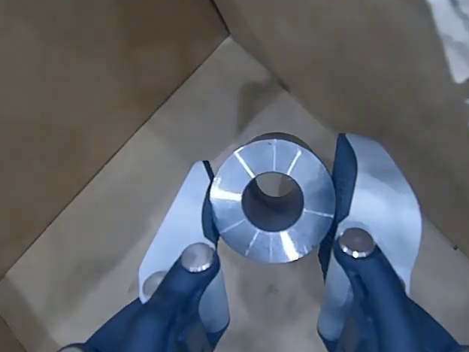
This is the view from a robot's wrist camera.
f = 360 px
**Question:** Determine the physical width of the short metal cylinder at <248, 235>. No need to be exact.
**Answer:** 4 cm.

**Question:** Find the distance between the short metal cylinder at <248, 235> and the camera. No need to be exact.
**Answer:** 11 cm.

